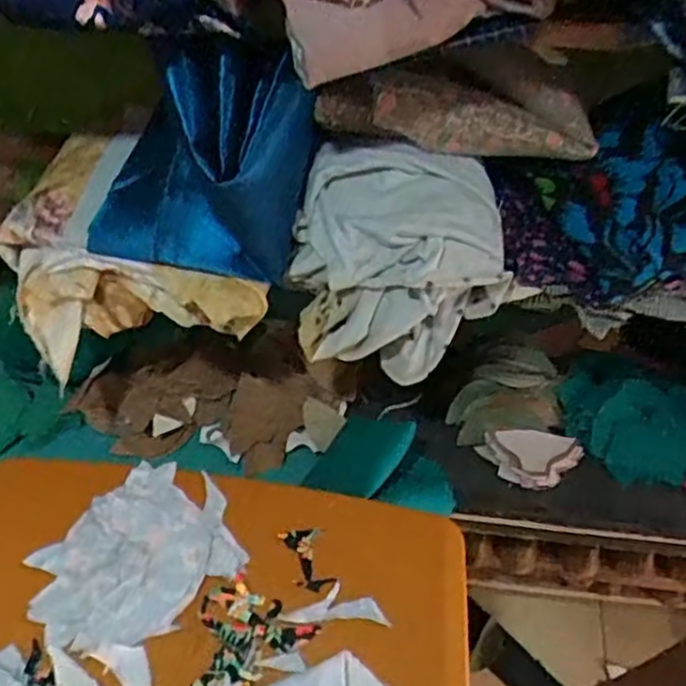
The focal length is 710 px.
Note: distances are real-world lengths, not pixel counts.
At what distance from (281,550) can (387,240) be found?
0.948ft

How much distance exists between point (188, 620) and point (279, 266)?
314 mm

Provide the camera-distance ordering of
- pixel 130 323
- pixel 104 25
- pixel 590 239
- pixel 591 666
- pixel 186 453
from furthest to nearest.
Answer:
pixel 591 666, pixel 186 453, pixel 130 323, pixel 590 239, pixel 104 25

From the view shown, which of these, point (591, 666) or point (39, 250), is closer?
point (39, 250)

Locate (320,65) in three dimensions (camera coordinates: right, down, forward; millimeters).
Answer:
(-16, -195, 502)

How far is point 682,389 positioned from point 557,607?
0.555 m

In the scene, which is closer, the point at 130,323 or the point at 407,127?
the point at 407,127

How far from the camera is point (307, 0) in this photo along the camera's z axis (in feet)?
1.606

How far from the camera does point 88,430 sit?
0.840m

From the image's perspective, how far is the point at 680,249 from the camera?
0.583m

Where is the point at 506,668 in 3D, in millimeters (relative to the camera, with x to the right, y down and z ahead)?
(283, 565, 1239)

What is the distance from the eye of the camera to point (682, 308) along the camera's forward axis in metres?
0.627

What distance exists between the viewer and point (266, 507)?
66.8 cm

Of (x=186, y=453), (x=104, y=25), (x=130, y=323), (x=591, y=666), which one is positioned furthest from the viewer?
(x=591, y=666)

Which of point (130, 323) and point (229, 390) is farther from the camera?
point (229, 390)

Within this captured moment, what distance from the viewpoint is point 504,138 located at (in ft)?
2.079

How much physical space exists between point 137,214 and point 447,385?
1.312 ft

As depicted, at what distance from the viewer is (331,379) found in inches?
32.93

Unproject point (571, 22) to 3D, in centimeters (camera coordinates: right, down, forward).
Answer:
(16.9, -23.7, 52.8)

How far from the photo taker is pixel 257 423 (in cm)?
83.7

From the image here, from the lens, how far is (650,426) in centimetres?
82.1

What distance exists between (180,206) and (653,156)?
1.371ft

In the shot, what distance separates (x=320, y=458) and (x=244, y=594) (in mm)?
239
